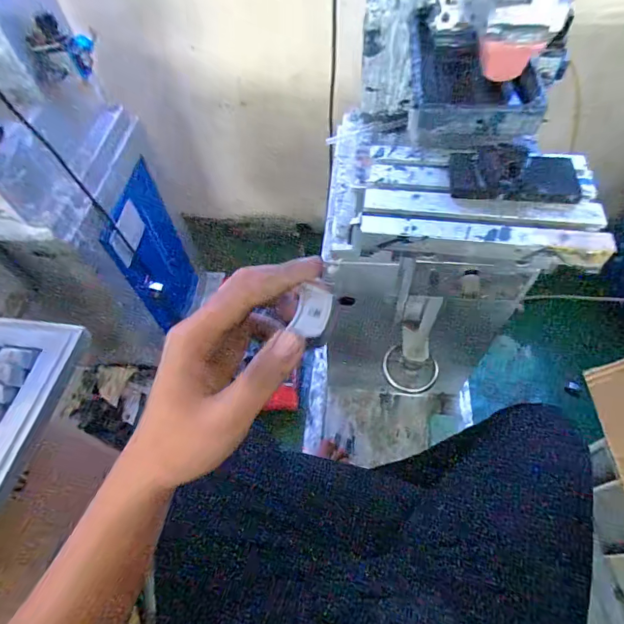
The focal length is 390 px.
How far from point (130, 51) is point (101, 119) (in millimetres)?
438

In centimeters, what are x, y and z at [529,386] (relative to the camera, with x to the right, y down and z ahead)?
(55.7, 19.0, 101.0)

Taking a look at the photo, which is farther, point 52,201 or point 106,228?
point 106,228

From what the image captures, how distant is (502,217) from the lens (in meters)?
0.328

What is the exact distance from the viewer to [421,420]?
99.8cm

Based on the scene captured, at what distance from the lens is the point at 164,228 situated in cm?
96.5

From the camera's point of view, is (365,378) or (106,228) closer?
(106,228)

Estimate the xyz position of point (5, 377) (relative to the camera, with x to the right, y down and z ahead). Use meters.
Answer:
(-0.363, 0.078, 0.467)

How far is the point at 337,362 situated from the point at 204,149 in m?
0.817

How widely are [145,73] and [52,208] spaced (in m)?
0.632

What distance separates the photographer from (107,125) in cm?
74.9

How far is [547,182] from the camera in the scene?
33.7cm

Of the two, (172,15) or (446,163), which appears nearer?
(446,163)

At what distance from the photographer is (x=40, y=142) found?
625 millimetres

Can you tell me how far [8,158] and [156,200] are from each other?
13.48 inches

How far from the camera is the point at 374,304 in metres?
0.995

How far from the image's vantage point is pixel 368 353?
1.001 meters

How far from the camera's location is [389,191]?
0.354 metres

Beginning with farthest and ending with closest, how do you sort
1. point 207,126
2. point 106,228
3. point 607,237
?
point 207,126
point 106,228
point 607,237

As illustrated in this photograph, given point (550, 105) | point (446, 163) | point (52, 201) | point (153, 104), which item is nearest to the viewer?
point (446, 163)

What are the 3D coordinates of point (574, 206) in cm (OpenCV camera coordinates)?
(22.3, -9.0, 33.6)

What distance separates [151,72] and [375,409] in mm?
1080

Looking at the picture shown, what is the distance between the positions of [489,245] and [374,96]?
366mm
